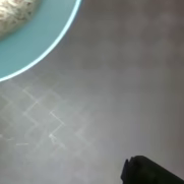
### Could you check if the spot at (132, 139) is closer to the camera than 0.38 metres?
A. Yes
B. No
A.

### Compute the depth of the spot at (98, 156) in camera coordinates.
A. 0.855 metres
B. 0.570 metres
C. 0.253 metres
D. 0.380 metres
C.

